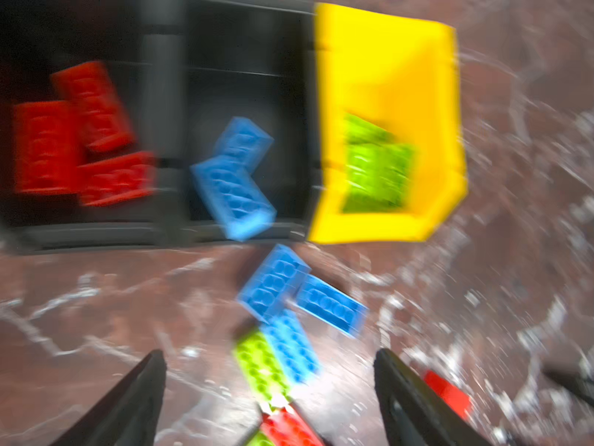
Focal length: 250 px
wrist-cam vertical offset from the tool axis to the yellow bin located at (x=387, y=59): 11 centimetres up.
wrist-cam vertical offset from the tool axis to the small red plastic brick located at (x=82, y=82): 9 centimetres up.
wrist-cam vertical offset from the tool axis to the lime green brick located at (x=261, y=366): 13 centimetres down.
fingertip-to-lime green brick located at (x=261, y=366) lateral offset: 1 centimetre left.
the yellow bin located at (x=387, y=59) depth along approach from the fingertips: 23 centimetres.
the small red plastic brick located at (x=82, y=82) lateral side vs the fingertips: Left.
